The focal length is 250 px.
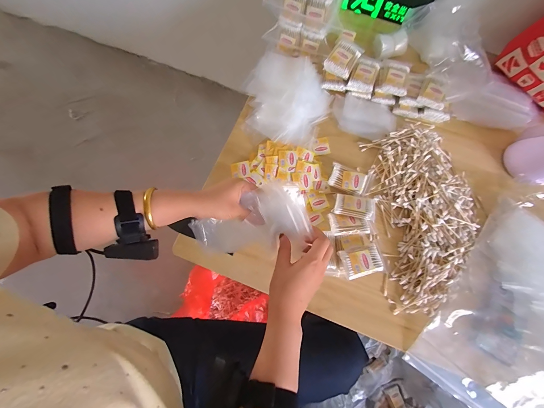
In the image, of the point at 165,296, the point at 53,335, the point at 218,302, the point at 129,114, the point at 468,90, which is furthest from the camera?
the point at 129,114

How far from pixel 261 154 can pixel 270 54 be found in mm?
251

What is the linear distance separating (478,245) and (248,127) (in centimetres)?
54.8

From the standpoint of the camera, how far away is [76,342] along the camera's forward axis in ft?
0.651

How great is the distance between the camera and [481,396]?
45.9 centimetres

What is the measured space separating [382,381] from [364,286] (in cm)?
58.9

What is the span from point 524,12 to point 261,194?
722 mm

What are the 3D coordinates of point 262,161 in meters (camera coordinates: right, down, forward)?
(-0.022, -0.096, 0.561)

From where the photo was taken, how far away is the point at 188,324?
47.9cm

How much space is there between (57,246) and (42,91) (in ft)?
4.293

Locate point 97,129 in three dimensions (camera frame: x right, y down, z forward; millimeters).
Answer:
(-787, -335, 1141)

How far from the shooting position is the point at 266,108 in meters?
0.582

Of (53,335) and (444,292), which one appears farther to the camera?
(444,292)

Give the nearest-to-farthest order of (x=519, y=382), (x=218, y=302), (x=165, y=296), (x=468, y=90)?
(x=519, y=382)
(x=468, y=90)
(x=218, y=302)
(x=165, y=296)

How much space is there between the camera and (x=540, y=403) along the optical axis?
448 mm

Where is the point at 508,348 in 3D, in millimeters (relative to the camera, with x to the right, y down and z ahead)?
(425, 258, 454)

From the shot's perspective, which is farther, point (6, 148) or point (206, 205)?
point (6, 148)

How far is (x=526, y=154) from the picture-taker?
0.547 metres

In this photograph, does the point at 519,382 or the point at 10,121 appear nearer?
the point at 519,382

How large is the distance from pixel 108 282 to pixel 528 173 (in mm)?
1252

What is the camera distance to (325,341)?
20.42 inches

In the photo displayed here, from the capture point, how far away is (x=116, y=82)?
1.153 meters

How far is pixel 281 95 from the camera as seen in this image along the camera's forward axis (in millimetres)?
575
